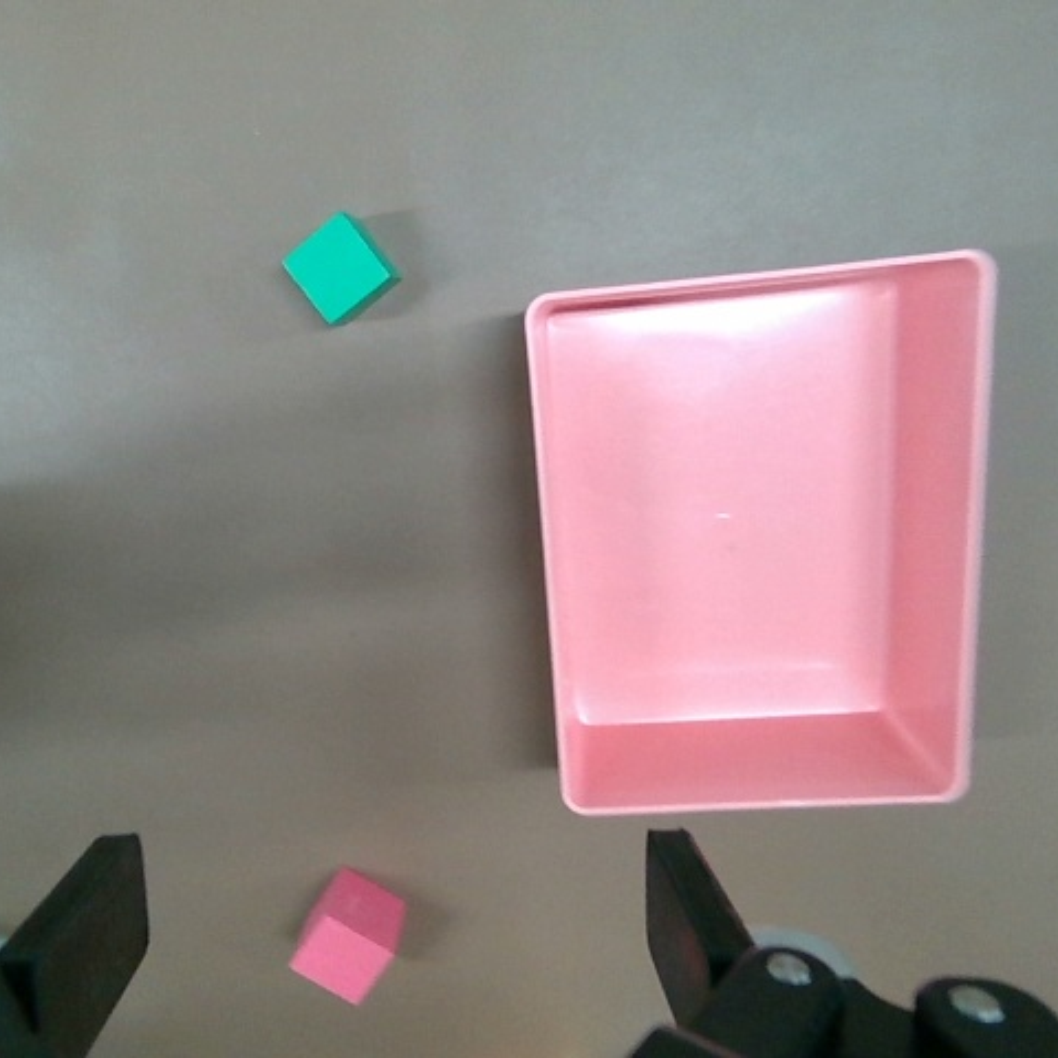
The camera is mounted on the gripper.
need width of the green cube at column 338, row 265
Reply in plain English.
Answer: Around 5.1cm, I'd say.
Measure how far the pink tray at column 763, row 441 and the green cube at column 338, row 265 are from each other. Reply in plain English.
Answer: 29.6cm or so.
